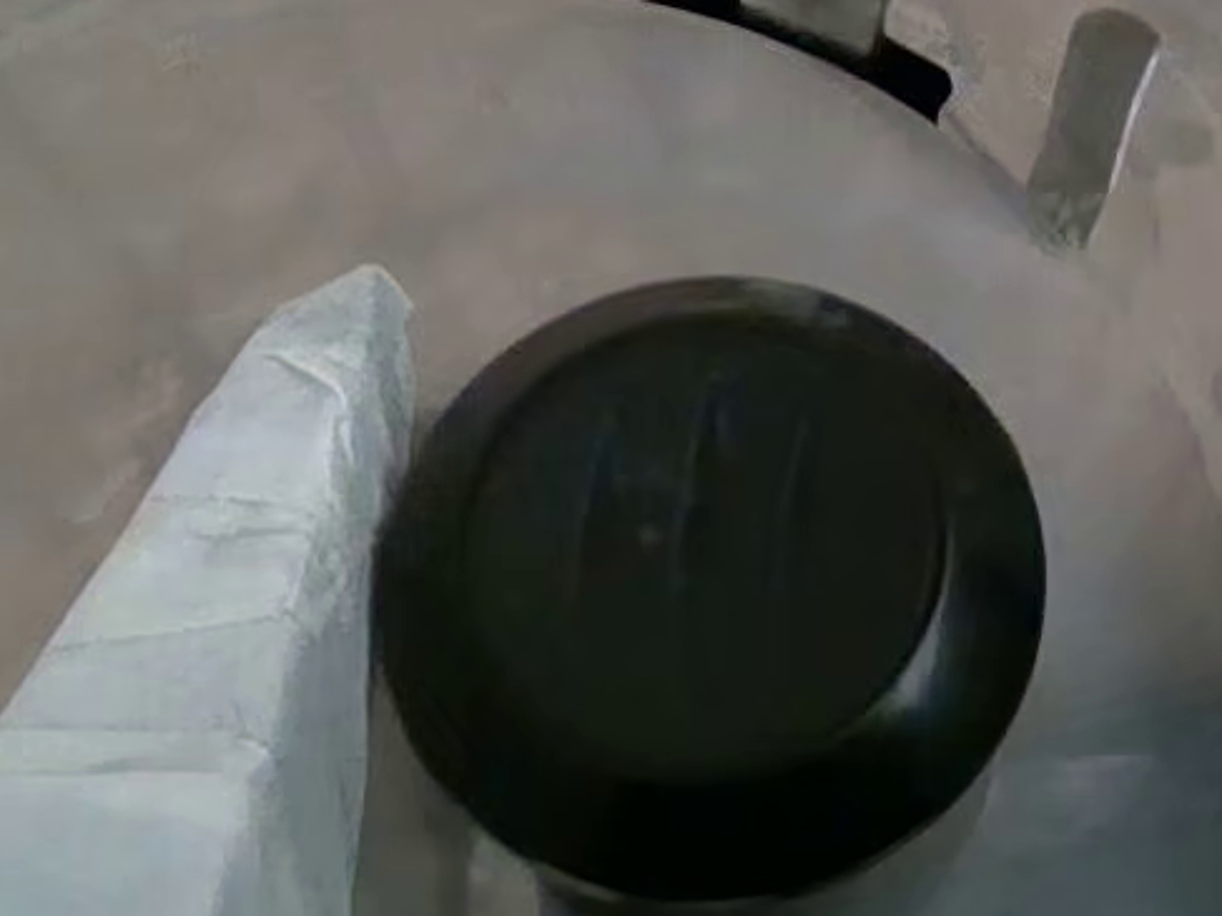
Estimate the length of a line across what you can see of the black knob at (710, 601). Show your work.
Real span: about 4.2 cm
Edge pixels: (695, 280), (725, 902)
Span in pixels = sqrt((725 - 695)^2 + (902 - 280)^2) = 623 px
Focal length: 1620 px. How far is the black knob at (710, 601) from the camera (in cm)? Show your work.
Distance from the camera = focal length * real span / span in pixels = 1620 * 4.2 / 623 = 10.9 cm
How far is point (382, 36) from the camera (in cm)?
16.0
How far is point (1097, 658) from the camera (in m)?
0.130
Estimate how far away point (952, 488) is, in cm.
11.0
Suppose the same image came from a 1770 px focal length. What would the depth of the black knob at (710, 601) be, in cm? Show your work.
Distance from the camera = focal length * real span / span in pixels = 1770 * 4.2 / 623 = 11.9 cm
